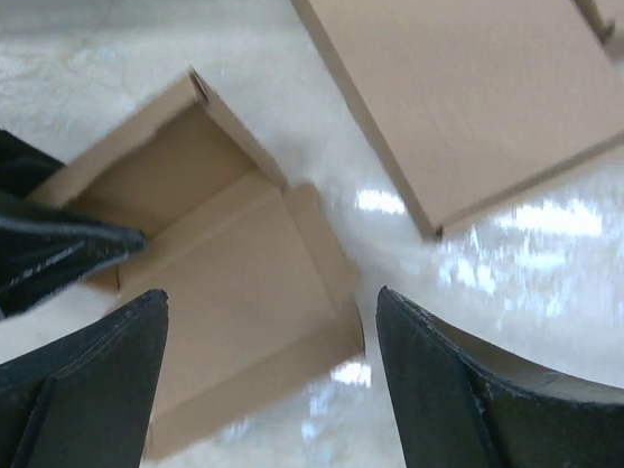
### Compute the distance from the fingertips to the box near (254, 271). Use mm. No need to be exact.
Looks like 98 millimeters.

